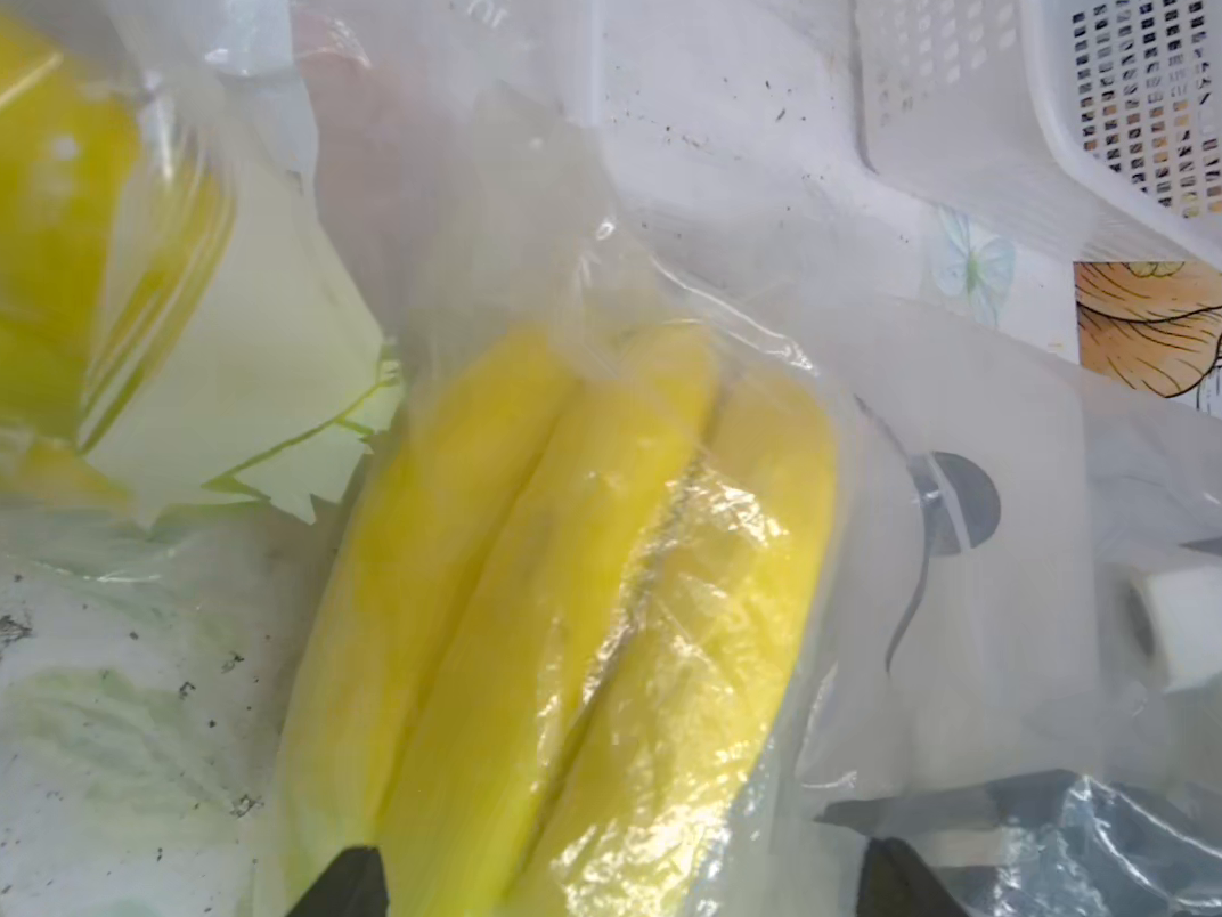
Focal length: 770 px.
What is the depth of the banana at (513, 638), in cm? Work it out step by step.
True size ≈ 3.0 cm
Edge pixels: (463, 617), (596, 674)
Size in the image = √((596 − 463)² + (674 − 617)²) = 145 px
Distance from the camera = focal length × true size / size in the image = 770 × 3.0 / 145 = 15.9 cm
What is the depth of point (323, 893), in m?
0.083
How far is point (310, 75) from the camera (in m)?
0.220
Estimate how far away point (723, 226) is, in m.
0.330
